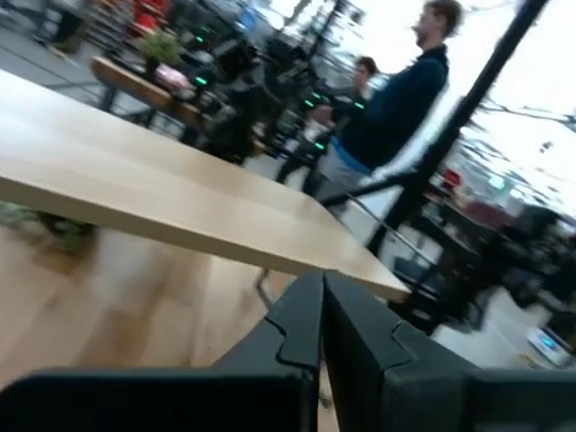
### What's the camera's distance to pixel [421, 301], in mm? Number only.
896

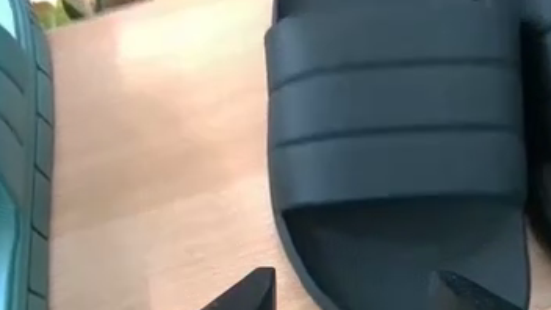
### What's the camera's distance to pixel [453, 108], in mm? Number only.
165

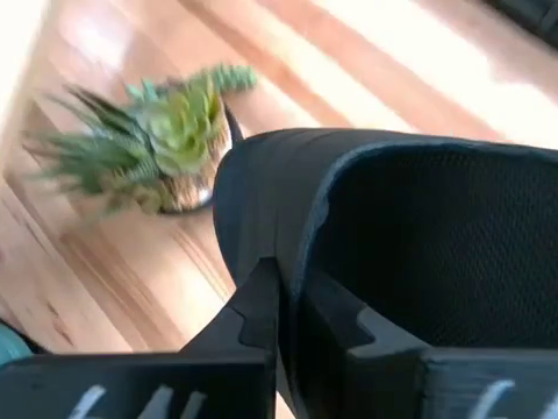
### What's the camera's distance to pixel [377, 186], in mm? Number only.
141

